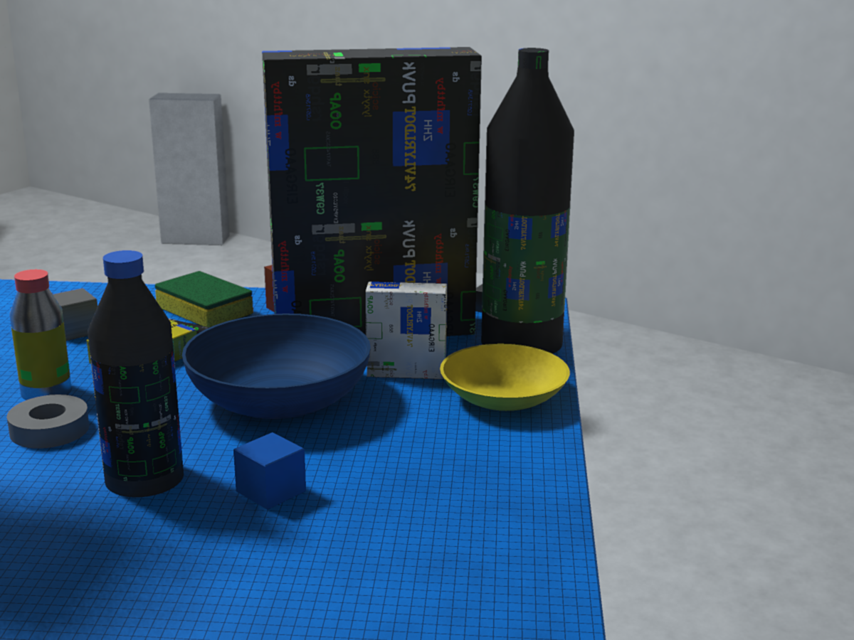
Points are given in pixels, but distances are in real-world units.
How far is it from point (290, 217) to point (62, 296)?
10.96 inches

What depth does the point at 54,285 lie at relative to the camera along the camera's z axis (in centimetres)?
138.4

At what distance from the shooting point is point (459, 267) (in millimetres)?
1215

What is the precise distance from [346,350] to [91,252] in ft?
10.823

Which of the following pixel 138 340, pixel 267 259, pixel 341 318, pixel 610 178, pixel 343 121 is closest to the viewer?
pixel 138 340

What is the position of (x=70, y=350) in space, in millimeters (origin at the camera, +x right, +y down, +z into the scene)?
(-376, 33, 1201)

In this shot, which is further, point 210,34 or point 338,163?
point 210,34

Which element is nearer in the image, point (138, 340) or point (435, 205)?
point (138, 340)

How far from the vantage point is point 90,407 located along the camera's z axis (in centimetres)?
107.8

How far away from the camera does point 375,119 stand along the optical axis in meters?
1.141

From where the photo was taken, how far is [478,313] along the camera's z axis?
130.8cm

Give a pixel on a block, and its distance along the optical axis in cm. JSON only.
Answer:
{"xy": [77, 311], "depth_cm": 122.2}

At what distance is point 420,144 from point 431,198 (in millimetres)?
59

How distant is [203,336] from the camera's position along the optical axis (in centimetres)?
111.0

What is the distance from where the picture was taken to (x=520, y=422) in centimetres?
105.3

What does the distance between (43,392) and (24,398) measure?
23 mm

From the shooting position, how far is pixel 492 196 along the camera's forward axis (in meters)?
1.147

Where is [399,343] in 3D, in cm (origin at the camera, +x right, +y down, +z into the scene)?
(-2.7, 2.4, 112.8)
